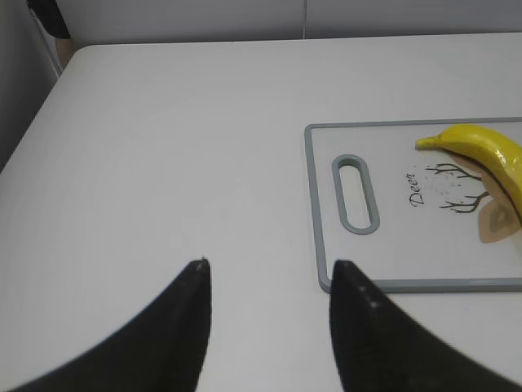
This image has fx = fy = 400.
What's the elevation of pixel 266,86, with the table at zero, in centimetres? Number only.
0.0
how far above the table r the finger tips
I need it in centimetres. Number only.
23.3
